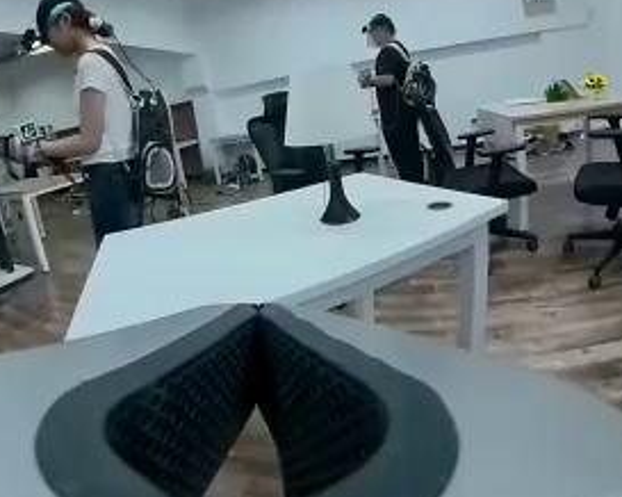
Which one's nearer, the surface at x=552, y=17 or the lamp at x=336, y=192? The lamp at x=336, y=192 is closer.
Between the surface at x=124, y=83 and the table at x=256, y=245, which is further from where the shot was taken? The surface at x=124, y=83 is further away.
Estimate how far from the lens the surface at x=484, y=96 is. Roughly 410.3 centimeters.
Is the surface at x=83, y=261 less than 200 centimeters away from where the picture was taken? Nope.
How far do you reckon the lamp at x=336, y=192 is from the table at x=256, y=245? About 22.9 centimeters apart.
